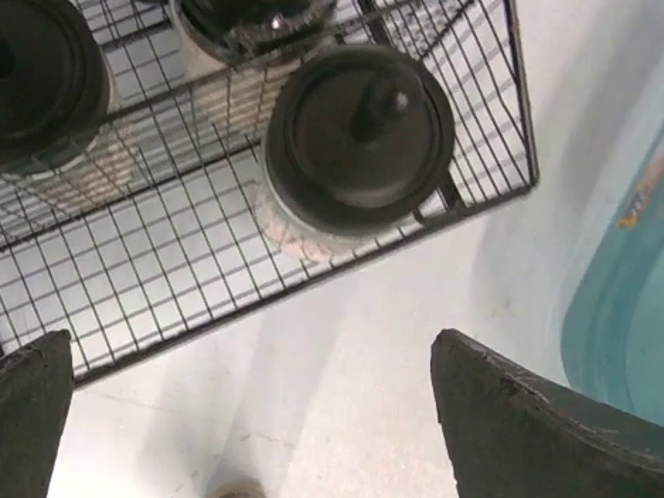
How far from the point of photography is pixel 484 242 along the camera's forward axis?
36.4 cm

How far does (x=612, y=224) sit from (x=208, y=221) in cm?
22.4

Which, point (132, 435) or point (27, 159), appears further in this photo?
point (132, 435)

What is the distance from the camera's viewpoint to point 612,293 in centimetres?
28.5

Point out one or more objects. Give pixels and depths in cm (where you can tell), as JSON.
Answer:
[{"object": "wire basket", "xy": [122, 285]}, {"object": "black-lidded jars", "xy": [360, 137], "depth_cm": 19.6}]

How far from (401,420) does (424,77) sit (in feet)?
0.68

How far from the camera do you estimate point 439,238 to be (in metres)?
0.36

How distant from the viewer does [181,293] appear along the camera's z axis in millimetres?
329

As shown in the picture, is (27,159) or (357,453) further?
(357,453)

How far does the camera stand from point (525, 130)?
237mm

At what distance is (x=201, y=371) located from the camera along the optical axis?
0.33 meters

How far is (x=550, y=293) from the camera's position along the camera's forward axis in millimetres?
369

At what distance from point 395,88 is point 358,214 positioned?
4.9 centimetres

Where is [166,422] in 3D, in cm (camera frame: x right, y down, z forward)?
(-9.2, 9.6, 32.4)

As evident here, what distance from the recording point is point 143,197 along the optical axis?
32.7 cm

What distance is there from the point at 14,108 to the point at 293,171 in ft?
0.30

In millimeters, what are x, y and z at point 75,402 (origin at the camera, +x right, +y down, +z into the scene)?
(-140, 84, 316)

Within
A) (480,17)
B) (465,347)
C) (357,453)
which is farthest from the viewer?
(480,17)
